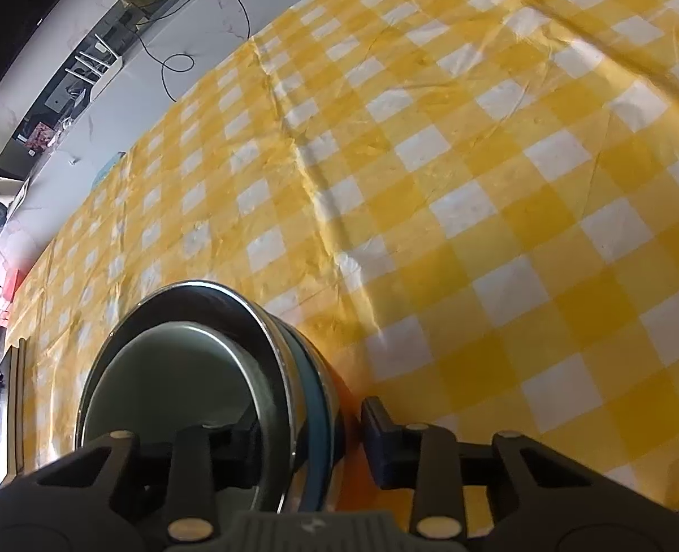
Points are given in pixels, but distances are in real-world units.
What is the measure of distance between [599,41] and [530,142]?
0.104 meters

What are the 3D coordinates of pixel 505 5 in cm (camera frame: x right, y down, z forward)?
(13.0, -21.1, 26.2)

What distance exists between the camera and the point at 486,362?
17.8cm

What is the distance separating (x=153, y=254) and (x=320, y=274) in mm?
196

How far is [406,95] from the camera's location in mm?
274

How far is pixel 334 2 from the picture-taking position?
15.45 inches

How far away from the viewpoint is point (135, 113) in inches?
53.37

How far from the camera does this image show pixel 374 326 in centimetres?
21.5

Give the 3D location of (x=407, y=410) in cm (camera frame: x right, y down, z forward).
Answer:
(3.2, 6.2, 18.8)

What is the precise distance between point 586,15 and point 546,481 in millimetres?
303

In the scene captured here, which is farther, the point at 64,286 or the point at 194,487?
the point at 64,286

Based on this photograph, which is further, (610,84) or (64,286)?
(64,286)

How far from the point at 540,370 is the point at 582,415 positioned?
0.028 metres

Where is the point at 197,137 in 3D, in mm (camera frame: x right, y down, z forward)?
(-146, -146, 410)

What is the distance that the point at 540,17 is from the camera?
0.239m

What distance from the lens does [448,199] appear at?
0.732ft

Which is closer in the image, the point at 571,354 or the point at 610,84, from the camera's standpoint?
the point at 571,354

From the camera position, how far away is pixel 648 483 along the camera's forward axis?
119 mm

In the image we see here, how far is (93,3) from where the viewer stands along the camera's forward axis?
3.784 feet

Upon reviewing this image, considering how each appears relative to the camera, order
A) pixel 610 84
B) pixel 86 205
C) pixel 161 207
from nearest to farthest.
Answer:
pixel 610 84, pixel 161 207, pixel 86 205

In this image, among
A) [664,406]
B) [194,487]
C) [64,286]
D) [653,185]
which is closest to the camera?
[194,487]

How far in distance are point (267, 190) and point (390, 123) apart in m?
0.102

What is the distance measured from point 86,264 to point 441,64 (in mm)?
436
